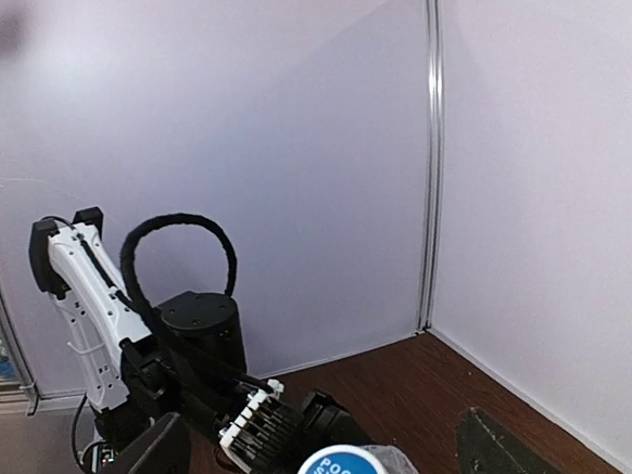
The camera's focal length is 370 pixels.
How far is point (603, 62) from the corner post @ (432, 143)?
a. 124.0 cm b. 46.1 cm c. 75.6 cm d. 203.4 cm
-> b
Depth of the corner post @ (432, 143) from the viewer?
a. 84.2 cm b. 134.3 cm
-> a
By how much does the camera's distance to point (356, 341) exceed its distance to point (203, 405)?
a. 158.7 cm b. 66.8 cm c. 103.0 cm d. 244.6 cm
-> b
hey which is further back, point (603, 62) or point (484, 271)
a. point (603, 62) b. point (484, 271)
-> b
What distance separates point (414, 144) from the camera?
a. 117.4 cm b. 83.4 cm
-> b
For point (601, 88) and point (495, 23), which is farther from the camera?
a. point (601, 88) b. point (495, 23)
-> b
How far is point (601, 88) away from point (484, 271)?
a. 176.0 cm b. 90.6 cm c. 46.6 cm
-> c
